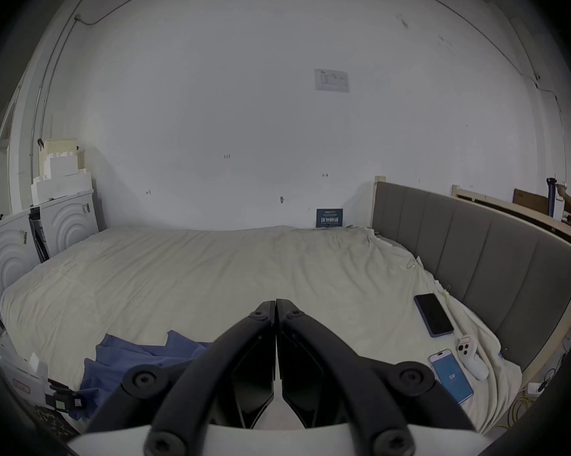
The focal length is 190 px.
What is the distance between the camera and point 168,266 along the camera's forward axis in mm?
672

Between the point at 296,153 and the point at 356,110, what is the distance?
498mm

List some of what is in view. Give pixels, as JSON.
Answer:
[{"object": "grey headboard", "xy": [476, 258]}, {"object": "shirt", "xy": [140, 361]}]

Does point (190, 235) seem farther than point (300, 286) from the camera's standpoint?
Yes

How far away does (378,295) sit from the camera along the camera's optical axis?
50.9 centimetres

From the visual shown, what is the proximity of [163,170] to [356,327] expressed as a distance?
138.4 cm

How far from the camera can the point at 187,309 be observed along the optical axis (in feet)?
1.515

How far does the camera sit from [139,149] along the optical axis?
1.025 metres

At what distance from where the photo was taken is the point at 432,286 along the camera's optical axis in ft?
1.568

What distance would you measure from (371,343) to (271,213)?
37.74 inches

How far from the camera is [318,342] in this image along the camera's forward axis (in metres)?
0.065

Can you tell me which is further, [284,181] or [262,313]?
[284,181]

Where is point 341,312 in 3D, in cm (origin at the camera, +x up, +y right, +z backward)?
(-23.1, 15.2, -46.7)

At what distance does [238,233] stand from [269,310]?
1.020 meters

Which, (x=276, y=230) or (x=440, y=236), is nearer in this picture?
(x=440, y=236)

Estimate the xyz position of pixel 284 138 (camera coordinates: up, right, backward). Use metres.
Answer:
(0.539, -0.002, -1.057)

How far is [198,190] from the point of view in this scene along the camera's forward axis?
1.138 meters

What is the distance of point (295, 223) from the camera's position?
121.9cm
